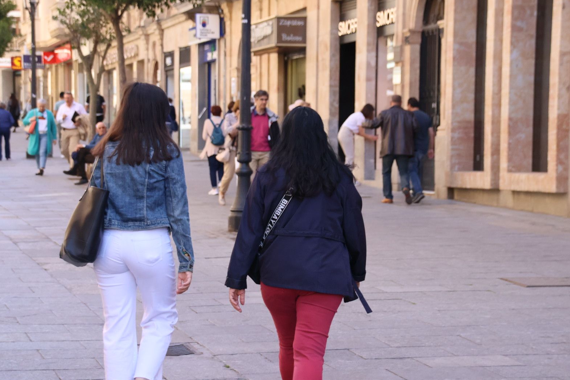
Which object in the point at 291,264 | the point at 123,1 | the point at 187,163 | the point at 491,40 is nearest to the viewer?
the point at 291,264

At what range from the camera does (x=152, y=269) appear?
13.7 ft

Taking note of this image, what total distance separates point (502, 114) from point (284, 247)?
444 inches

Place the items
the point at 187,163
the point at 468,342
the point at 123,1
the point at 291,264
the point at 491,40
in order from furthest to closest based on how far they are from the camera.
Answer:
1. the point at 187,163
2. the point at 123,1
3. the point at 491,40
4. the point at 468,342
5. the point at 291,264

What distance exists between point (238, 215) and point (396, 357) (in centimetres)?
598

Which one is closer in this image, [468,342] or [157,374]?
[157,374]

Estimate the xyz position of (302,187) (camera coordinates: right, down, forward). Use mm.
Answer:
(73, -12, 3996)

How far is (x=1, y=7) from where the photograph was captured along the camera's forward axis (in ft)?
169

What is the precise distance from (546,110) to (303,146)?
36.8ft

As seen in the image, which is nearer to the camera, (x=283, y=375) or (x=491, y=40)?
(x=283, y=375)

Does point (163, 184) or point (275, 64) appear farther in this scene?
point (275, 64)

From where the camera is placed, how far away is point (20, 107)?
58949 millimetres

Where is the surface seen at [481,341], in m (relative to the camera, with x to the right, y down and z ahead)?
(1.27, 0.98, 6.04)

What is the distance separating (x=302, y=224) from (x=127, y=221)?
0.80 meters

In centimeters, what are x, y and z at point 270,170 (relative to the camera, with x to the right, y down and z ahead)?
(-6, -9, 410)

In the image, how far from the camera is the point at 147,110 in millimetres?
4213

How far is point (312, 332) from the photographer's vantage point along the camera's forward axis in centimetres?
397

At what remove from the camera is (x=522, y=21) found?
14267 millimetres

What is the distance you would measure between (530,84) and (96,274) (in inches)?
447

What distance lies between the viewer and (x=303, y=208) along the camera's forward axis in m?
4.04

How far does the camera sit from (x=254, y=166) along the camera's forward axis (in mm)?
14249

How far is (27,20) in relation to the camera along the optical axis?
195 feet

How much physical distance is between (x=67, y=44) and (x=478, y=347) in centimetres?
4834
